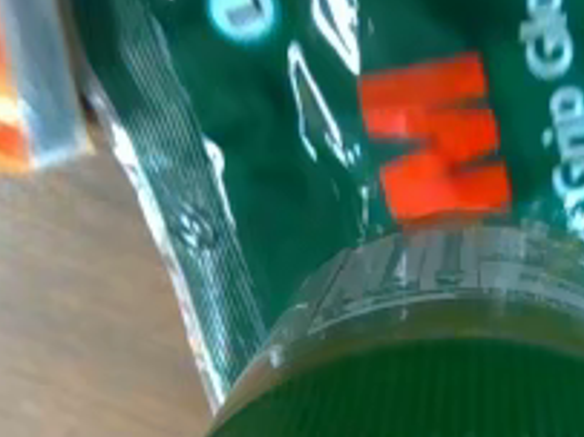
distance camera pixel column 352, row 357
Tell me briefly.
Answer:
The depth is 8cm.
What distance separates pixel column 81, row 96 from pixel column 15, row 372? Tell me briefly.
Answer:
They're about 10cm apart.
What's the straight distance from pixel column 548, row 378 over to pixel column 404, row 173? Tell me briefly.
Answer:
I get 14cm.
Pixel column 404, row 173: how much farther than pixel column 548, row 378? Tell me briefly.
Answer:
14cm more distance.
